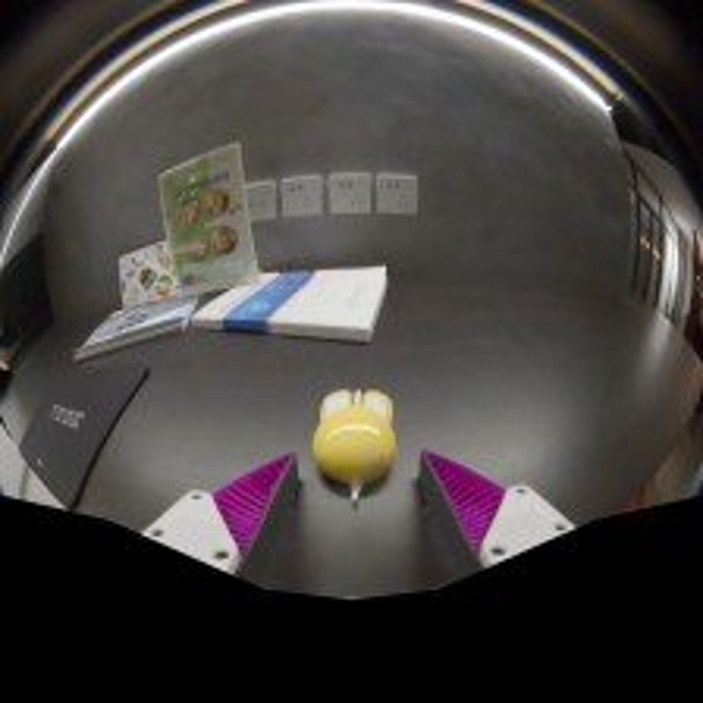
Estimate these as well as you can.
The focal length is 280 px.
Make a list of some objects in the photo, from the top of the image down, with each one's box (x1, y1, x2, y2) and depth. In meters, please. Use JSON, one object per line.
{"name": "green picture card", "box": [160, 144, 257, 295], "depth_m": 0.454}
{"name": "white wall socket", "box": [377, 173, 417, 217], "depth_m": 0.516}
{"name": "white wall socket", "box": [330, 173, 370, 213], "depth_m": 0.516}
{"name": "white wall socket", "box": [279, 176, 323, 217], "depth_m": 0.515}
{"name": "white wall socket", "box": [245, 182, 276, 223], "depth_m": 0.512}
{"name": "white patterned card", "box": [119, 242, 179, 308], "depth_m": 0.534}
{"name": "white book", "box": [191, 267, 386, 342], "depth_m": 0.402}
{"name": "white book", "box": [75, 298, 198, 361], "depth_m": 0.445}
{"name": "yellow computer mouse", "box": [314, 389, 395, 499], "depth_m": 0.177}

